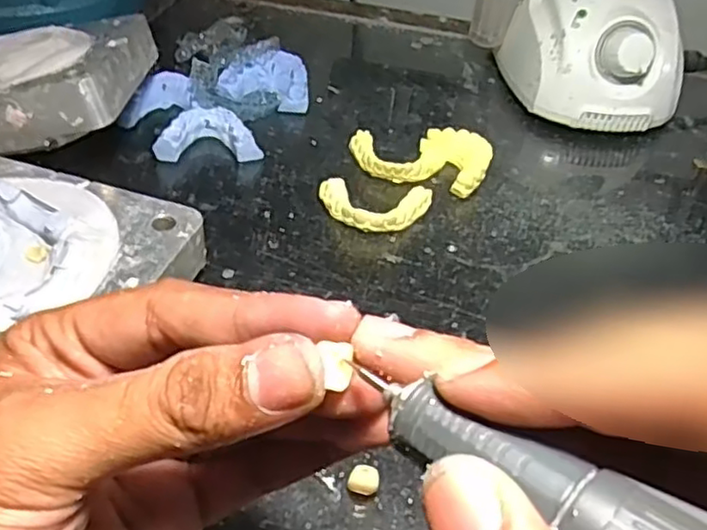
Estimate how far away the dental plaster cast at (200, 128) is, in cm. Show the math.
Edge pixels: (152, 151), (262, 151)
Real size ≈ 6.6 cm
Size in the image = 262 - 152 = 110 px
Focal length ≈ 680 px
Distance from the camera = focal length * real size / size in the image = 680 * 6.6 / 110 = 40.8 cm
